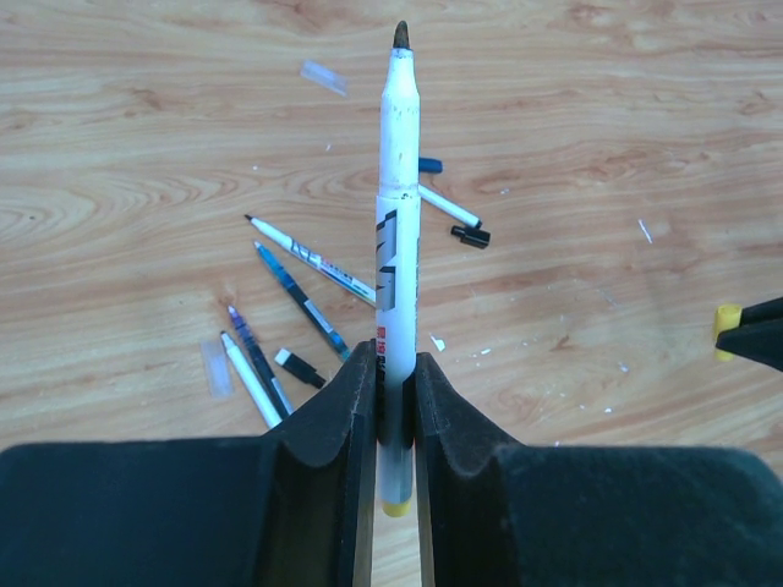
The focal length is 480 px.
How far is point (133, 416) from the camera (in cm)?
32.5
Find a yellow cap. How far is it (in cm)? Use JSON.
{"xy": [729, 312], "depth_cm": 28.2}
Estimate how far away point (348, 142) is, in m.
0.414
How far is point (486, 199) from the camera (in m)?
0.437
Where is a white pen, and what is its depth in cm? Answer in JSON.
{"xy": [398, 202], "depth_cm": 10.3}
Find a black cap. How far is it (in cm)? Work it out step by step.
Location: (474, 237)
Opposite edges: (451, 229), (488, 241)
Span in pixels = √((488 − 451)² + (241 − 229)²) = 39 px
Physical span ≈ 3.4 cm
Depth = focal length × physical span / span in pixels = 480 × 3.4 / 39 = 41.8 cm
